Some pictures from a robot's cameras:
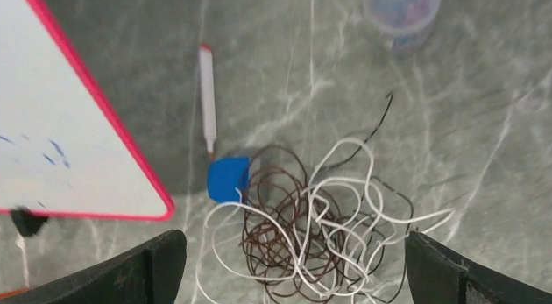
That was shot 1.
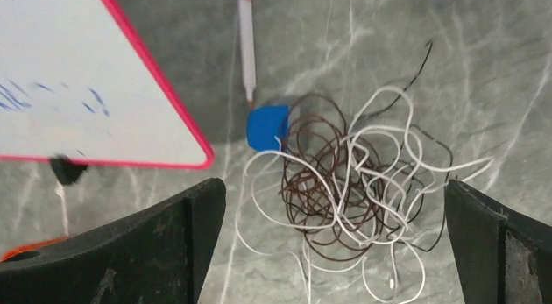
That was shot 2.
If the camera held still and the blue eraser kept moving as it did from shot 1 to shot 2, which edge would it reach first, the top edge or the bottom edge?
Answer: the top edge
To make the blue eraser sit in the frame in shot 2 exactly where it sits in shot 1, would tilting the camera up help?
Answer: yes
